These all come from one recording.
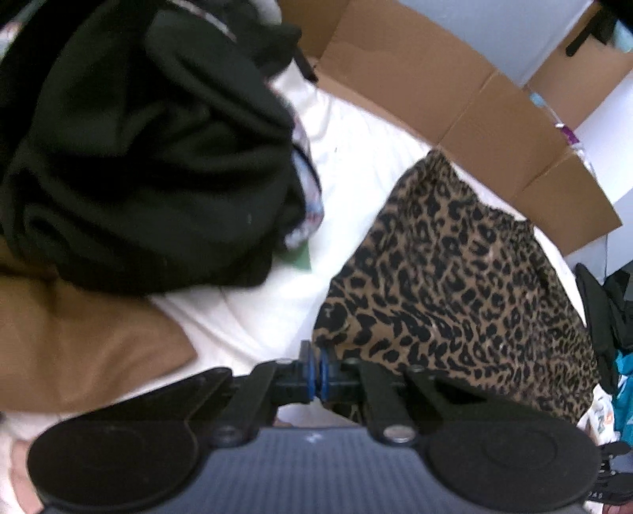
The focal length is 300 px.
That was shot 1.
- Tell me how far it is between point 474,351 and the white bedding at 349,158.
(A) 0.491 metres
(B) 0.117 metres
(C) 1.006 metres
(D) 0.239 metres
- D
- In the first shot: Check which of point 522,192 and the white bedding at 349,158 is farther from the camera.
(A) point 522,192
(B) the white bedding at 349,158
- A
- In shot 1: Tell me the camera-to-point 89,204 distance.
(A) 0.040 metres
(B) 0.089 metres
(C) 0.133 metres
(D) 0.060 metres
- B
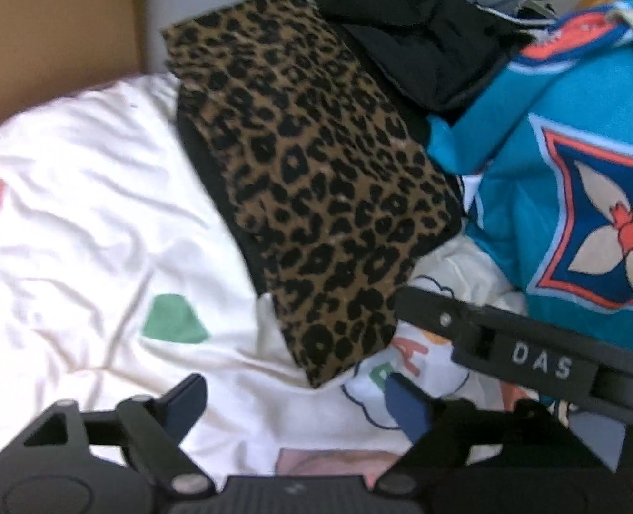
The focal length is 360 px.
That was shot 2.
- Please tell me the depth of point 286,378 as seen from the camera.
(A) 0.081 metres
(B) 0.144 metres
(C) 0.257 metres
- C
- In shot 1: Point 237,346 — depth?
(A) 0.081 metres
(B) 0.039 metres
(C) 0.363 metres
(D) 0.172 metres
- D
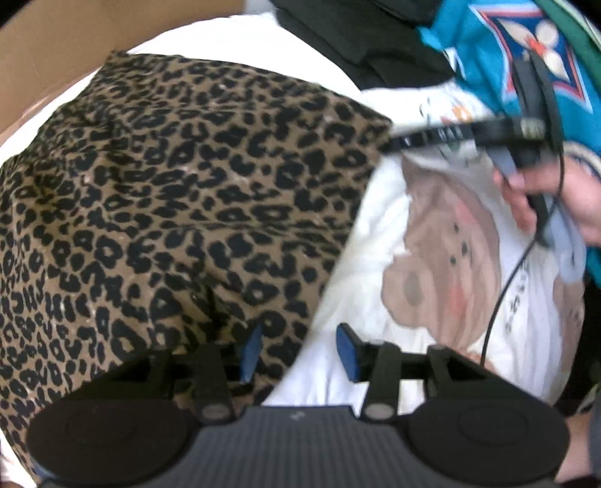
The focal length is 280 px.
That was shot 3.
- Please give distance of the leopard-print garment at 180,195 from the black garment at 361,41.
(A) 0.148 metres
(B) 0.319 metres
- B
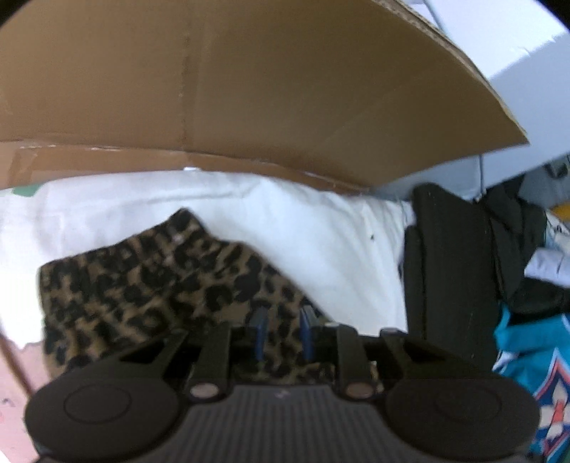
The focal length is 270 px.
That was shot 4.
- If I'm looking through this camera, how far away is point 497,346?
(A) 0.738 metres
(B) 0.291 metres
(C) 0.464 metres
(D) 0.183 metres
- B
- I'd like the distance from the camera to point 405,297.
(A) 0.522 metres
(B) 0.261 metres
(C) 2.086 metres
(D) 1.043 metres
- B
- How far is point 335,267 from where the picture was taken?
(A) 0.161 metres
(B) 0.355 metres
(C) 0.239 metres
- C
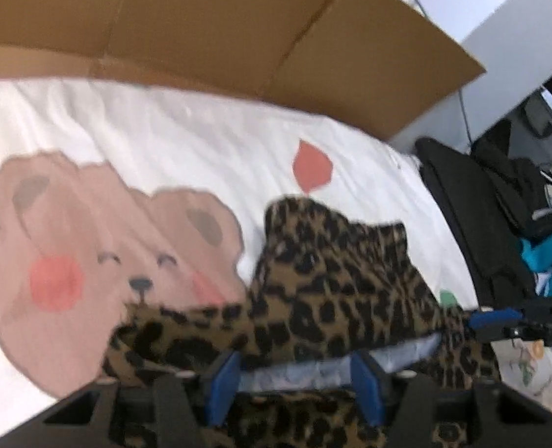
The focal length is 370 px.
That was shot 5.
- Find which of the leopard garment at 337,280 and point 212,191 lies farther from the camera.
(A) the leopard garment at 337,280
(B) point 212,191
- B
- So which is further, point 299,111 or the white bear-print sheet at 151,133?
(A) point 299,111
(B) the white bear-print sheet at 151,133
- A
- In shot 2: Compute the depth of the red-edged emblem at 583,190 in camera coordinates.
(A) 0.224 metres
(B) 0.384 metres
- A
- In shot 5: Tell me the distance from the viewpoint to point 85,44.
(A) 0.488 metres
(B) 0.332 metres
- B
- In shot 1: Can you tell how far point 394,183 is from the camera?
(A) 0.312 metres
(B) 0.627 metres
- A
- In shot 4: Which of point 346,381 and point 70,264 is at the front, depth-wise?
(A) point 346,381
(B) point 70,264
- A
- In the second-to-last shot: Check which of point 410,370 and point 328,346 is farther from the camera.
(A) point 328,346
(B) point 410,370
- A
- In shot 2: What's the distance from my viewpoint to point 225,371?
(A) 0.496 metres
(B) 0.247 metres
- B
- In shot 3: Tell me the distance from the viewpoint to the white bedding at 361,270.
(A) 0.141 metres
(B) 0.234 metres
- B
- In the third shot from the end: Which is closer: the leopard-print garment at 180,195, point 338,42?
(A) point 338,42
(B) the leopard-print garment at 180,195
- B
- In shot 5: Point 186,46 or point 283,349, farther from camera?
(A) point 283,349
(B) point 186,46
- B
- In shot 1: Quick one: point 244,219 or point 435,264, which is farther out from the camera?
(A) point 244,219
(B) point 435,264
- B
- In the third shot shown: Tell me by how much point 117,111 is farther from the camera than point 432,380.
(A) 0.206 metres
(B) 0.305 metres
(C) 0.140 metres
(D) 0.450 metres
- C
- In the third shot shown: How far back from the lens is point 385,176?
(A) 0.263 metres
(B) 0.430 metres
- A
